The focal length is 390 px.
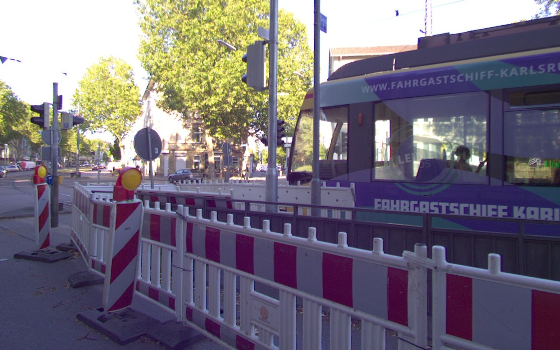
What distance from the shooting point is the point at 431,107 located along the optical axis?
5804mm

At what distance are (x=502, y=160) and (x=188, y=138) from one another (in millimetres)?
49748

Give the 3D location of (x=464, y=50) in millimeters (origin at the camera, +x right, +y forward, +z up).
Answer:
(2658, 5798, 1768)

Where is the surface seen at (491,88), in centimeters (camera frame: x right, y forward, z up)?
(282, 541, 113)

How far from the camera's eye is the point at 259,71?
15.9 feet

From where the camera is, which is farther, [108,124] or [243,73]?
[108,124]

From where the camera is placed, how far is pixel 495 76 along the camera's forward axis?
5.40 m

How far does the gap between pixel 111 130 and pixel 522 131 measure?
5918 cm

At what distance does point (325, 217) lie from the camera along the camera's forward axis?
6729 millimetres

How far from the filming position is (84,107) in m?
56.5

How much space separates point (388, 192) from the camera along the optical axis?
6.13 m

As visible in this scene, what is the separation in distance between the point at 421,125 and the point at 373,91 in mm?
913

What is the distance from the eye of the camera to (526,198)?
5.24 meters

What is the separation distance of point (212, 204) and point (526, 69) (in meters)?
4.44

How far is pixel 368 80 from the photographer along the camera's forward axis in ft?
20.7

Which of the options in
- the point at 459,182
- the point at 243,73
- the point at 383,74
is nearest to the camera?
the point at 243,73

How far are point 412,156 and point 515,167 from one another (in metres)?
1.27

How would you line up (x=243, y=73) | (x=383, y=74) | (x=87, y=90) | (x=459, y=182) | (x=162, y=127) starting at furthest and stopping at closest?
(x=87, y=90) → (x=162, y=127) → (x=383, y=74) → (x=459, y=182) → (x=243, y=73)

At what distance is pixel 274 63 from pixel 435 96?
2.54m

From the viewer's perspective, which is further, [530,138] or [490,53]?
[490,53]

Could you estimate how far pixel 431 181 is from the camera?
225 inches

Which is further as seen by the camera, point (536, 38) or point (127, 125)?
point (127, 125)

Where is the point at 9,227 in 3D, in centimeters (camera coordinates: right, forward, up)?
(-637, 864, -121)
